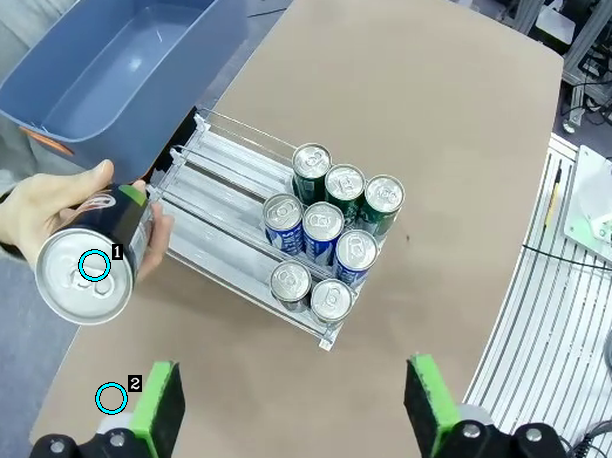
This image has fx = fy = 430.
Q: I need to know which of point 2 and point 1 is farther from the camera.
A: Point 2 lies farther out.
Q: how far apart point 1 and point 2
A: About 48.5 cm, straight-line.
